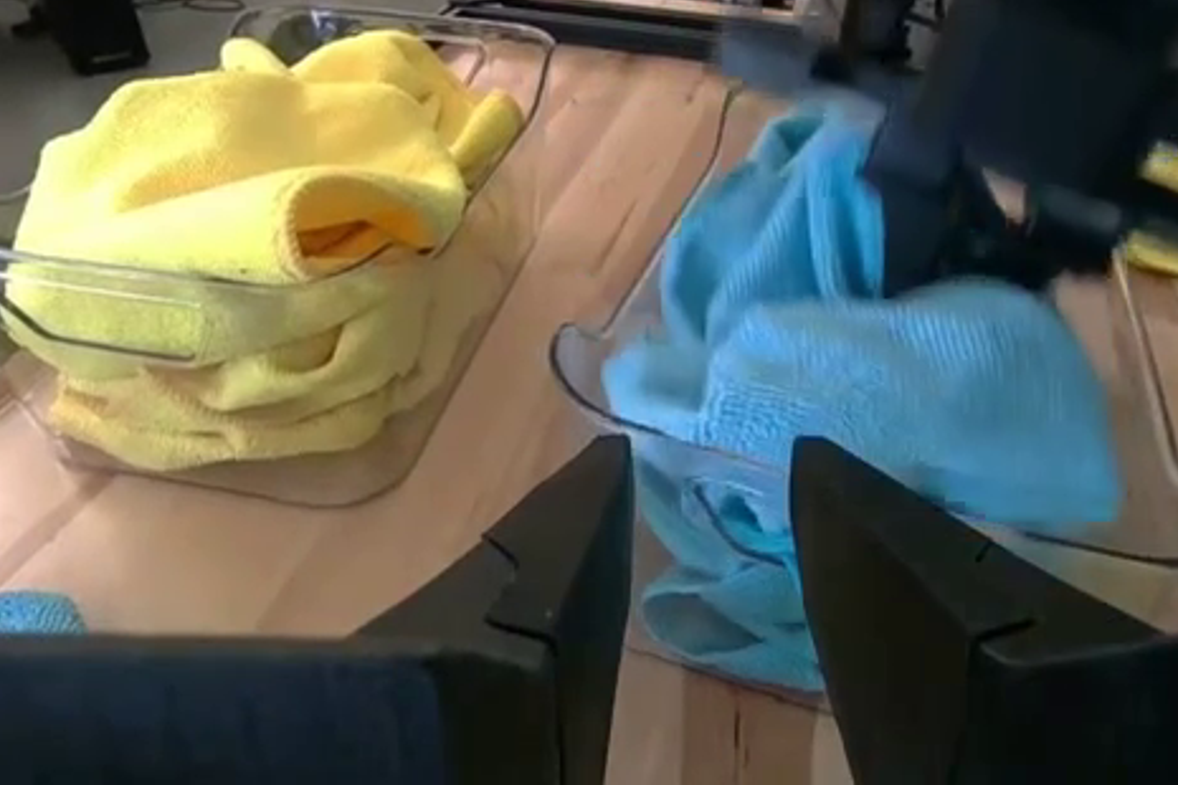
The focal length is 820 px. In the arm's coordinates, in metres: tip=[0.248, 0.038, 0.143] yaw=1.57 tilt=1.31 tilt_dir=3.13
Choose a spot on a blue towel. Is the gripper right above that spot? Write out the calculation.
Blue towel: pixel (898, 368)
Going straight down, the gripper lands: below the picture
Offset right in the picture: about 0.053 m
Offset up in the picture: about 0.084 m
Picture right, in the arm's axes = (cos(yaw), sin(yaw)) = (cos(1.57), sin(1.57)) = (0.001, 1.000)
Picture up, in the arm's axes = (-sin(yaw), cos(yaw)) = (-1.000, 0.001)
Move = offset right * picture right + offset up * picture up = 0.053 * (0.001, 1.000) + 0.084 * (-1.000, 0.001) = (-0.084, 0.053) m
New position = tip + move = (0.248, 0.038) + (-0.084, 0.053) = (0.164, 0.091) m
Distance to move = sqrt((-0.084)^2 + 0.053^2) = 0.099 m
Lined up (within 0.02 m)? 0.099 >= 0.02, so no
